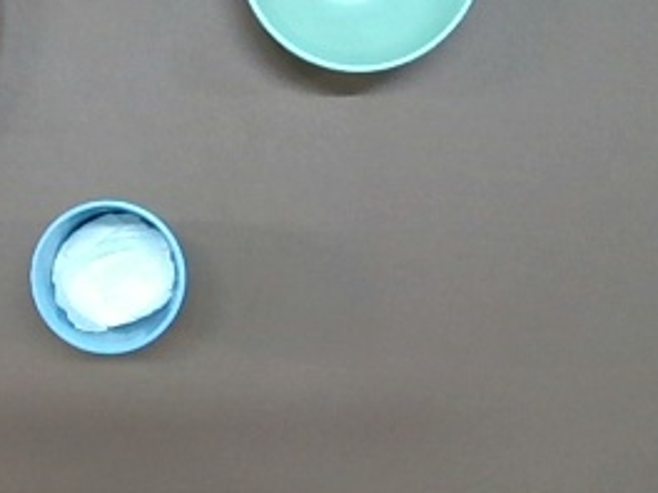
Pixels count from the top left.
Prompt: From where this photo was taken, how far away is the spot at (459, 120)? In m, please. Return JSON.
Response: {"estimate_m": 0.610}

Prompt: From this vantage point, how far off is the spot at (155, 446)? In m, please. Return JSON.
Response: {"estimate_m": 0.590}

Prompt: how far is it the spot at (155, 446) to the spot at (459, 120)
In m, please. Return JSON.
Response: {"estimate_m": 0.273}

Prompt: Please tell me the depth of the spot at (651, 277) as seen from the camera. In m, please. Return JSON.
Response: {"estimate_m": 0.632}

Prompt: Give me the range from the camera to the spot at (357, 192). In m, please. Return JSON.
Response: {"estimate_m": 0.602}

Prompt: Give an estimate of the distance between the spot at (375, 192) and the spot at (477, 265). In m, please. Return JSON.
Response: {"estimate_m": 0.077}

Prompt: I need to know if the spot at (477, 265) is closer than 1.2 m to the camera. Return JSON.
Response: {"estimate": true}

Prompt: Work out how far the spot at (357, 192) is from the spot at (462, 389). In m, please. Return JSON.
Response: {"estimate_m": 0.138}

